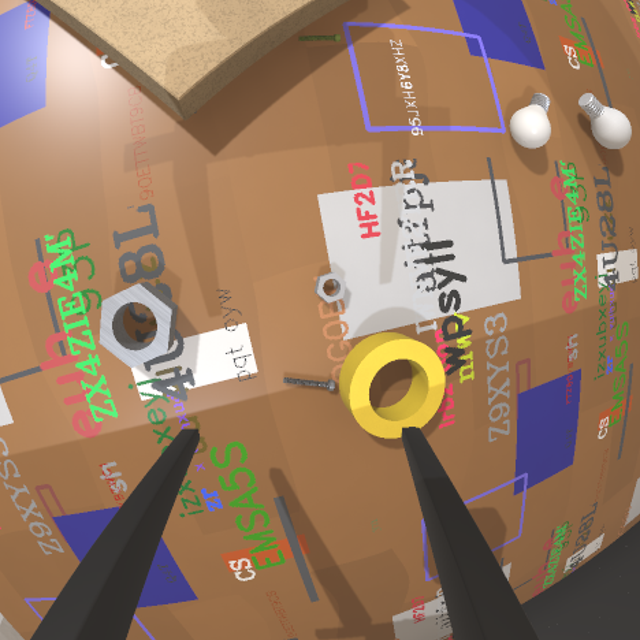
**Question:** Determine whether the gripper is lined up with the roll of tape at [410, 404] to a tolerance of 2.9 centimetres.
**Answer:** no

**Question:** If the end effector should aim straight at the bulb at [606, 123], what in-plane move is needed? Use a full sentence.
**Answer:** To face the bulb at [606, 123] head-on, the hand should translate 19.9 centimetres right and 15.3 centimetres up.

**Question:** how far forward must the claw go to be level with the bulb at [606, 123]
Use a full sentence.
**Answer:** The forward distance from the fingertips along the tool axis to the bulb at [606, 123] is 10.6 centimetres.

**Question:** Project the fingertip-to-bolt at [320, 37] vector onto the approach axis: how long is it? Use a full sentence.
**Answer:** The along-axis distance from the fingertips to the bolt at [320, 37] works out to 8.3 centimetres.

